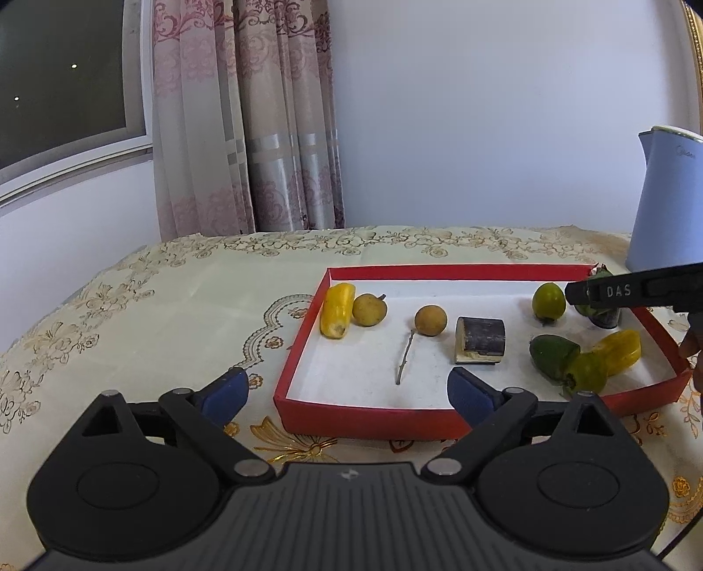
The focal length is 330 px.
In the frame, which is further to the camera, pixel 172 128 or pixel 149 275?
pixel 172 128

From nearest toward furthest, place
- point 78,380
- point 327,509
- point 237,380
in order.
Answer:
point 327,509
point 237,380
point 78,380

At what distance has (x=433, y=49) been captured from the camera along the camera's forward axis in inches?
34.01

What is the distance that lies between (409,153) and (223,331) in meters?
1.004

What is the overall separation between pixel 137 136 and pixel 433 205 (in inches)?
39.47

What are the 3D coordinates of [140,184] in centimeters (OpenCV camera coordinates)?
(-58.5, -30.2, 75.3)

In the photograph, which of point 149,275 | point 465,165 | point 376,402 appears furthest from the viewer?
point 465,165

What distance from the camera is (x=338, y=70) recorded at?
1041 millimetres

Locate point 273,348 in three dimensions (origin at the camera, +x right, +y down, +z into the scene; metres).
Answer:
(-0.067, 0.051, 0.284)

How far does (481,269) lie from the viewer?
0.322 m

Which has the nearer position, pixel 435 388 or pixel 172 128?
pixel 435 388

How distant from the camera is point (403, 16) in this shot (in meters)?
0.840

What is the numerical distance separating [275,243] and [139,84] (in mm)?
703

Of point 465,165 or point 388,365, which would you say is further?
point 465,165

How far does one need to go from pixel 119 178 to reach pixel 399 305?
831 millimetres

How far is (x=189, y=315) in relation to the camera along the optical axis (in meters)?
0.340

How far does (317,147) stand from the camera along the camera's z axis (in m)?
0.976

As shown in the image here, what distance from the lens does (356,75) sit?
102.4 centimetres

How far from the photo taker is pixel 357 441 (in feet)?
0.625

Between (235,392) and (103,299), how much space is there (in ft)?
1.381

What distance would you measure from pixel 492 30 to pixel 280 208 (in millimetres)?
902

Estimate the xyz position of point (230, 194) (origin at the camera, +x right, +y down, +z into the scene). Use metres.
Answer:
(-0.297, -0.243, 0.763)

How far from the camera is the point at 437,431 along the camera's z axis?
177 millimetres
